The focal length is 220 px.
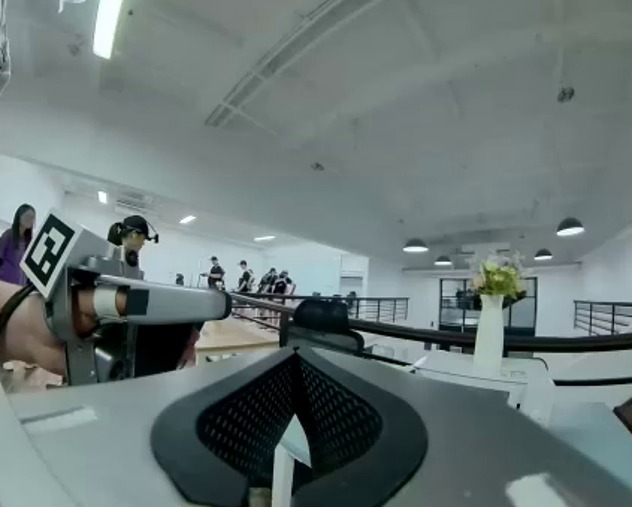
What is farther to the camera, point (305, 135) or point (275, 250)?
point (275, 250)

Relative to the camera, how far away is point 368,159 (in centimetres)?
356.2

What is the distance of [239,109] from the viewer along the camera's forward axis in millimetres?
2527

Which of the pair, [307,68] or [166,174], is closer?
[307,68]

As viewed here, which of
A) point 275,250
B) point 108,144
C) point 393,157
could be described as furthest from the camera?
point 275,250

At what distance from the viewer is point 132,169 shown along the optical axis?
2.345m

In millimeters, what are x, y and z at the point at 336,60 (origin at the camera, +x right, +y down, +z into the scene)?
(258, -2088, 1985)

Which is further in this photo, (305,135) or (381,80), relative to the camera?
(305,135)

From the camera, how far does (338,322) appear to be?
124.9cm

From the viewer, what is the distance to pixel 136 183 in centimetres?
241.2

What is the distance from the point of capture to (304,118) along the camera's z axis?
9.463ft

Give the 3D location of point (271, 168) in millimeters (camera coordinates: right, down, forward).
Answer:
(-719, -1381, 3457)

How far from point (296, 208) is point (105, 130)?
10.369 ft

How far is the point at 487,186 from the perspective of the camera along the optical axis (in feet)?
12.124

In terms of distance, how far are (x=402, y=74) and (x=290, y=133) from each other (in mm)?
1783

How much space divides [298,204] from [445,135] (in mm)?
2586

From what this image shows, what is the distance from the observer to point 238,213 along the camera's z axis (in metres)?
3.330

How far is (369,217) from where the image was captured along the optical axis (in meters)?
4.780

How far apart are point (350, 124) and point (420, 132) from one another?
1.026m

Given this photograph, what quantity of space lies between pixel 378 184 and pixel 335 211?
98.3 centimetres

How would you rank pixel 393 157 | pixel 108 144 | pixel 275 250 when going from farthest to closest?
pixel 275 250 → pixel 393 157 → pixel 108 144

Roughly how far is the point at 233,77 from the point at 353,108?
1548mm

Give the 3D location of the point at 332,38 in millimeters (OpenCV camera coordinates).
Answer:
(200, -2151, 1724)
